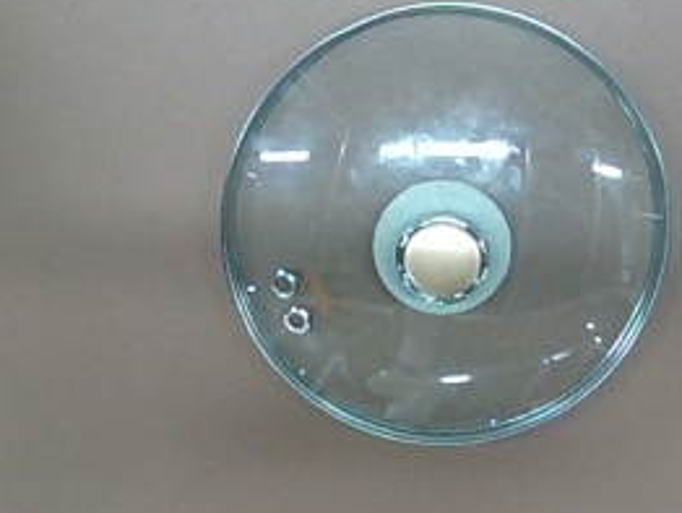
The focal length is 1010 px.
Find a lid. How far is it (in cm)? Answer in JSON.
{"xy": [449, 248], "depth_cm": 49.1}
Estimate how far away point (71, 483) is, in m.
0.60
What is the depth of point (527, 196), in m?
0.54
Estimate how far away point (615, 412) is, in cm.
57.1
